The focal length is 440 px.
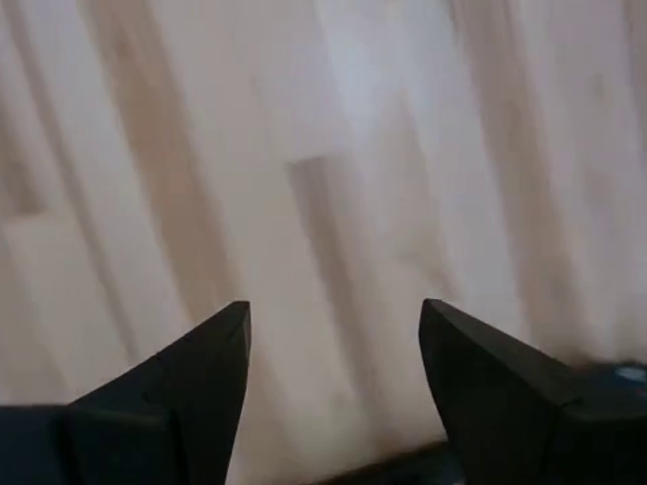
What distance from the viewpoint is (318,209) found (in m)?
0.281

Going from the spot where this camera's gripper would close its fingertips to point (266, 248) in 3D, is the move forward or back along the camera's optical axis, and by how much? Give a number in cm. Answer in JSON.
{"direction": "forward", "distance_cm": 16.9}

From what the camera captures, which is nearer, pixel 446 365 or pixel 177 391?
pixel 177 391

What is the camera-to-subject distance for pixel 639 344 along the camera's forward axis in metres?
0.333

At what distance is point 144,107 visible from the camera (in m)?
0.256

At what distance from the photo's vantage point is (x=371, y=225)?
11.36 inches

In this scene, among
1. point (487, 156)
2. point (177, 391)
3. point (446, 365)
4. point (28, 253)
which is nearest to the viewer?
point (177, 391)

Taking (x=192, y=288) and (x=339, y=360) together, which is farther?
(x=339, y=360)

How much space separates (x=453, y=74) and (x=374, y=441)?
253mm

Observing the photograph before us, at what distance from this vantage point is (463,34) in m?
0.285

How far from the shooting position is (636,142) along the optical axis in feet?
1.034

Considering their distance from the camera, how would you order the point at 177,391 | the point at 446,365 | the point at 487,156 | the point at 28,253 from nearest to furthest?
1. the point at 177,391
2. the point at 446,365
3. the point at 28,253
4. the point at 487,156

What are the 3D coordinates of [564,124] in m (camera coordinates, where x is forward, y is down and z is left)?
(0.304, -0.080, -0.162)

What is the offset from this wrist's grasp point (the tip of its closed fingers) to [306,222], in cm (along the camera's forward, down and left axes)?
(17.1, -3.2, 1.5)

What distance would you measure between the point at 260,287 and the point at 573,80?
250mm

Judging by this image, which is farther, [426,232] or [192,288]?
[426,232]

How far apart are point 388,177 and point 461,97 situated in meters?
0.070

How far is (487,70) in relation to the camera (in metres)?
0.291

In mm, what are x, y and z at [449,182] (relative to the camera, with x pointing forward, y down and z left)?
(294, -40, -83)

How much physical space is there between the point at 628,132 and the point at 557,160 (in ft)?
0.184

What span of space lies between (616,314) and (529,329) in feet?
0.225

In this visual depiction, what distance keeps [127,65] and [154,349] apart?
0.176 m

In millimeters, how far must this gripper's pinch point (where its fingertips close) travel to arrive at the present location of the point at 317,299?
179

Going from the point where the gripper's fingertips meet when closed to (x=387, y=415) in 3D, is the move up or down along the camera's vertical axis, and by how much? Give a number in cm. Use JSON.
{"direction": "down", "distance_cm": 10.1}

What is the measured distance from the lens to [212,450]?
75 millimetres

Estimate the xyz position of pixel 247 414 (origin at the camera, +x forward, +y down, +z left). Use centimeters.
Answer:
(28.8, 11.5, 5.1)

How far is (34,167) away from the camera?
24.8cm
